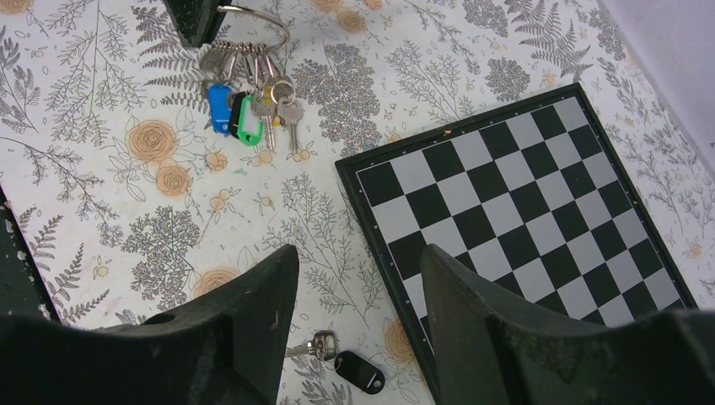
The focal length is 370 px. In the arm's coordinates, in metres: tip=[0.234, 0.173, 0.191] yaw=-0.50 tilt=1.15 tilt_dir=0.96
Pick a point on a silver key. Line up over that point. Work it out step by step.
Silver key: at (321, 348)
Spot straight below the gripper: (313, 279)
Gap right in the picture ≈ 0.008 m
Gap up in the picture ≈ -0.057 m
Picture right, in the arm's axes = (cos(yaw), sin(yaw)) = (cos(-0.50), sin(-0.50)) = (0.878, -0.479)
Picture up, in the arm's axes = (-sin(yaw), cos(yaw)) = (0.479, 0.878)
Move = gap right × picture right + gap up × picture up = 0.008 × (0.878, -0.479) + (-0.057) × (0.479, 0.878) = (-0.020, -0.054) m
Target = tip + move = (0.234, 0.173) + (-0.020, -0.054) = (0.214, 0.119) m
Distance to move = √((-0.020)² + (-0.054)²) = 0.058 m
Lined up before the move (within 0.02 m)? 0.058 ≥ 0.02, so no
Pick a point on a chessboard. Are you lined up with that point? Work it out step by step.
Chessboard: at (502, 187)
Spot straight below the gripper: (313, 279)
Gap right in the picture ≈ 0.187 m
Gap up in the picture ≈ 0.092 m
Picture right, in the arm's axes = (cos(yaw), sin(yaw)) = (cos(-0.50), sin(-0.50)) = (0.878, -0.479)
Picture up, in the arm's axes = (-sin(yaw), cos(yaw)) = (0.479, 0.878)
Move = gap right × picture right + gap up × picture up = 0.187 × (0.878, -0.479) + 0.092 × (0.479, 0.878) = (0.208, -0.009) m
Target = tip + move = (0.234, 0.173) + (0.208, -0.009) = (0.442, 0.164) m
Distance to move = √(0.208² + (-0.009)²) = 0.208 m
Lined up (within 0.02 m)? 0.208 ≥ 0.02, so no
